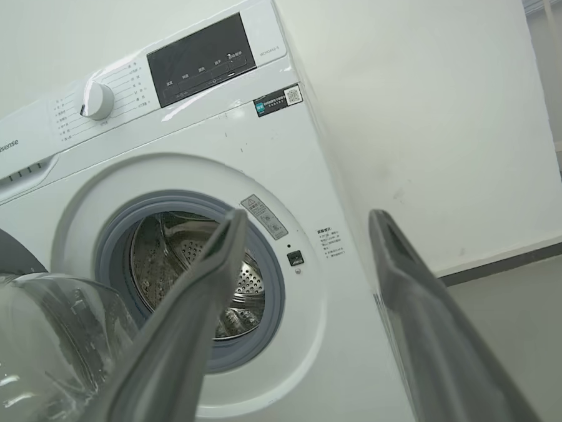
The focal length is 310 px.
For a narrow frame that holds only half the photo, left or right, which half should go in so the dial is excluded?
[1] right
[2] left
[1] right
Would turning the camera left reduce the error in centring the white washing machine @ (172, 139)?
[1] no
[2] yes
[2] yes
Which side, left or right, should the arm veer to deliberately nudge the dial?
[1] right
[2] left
[2] left
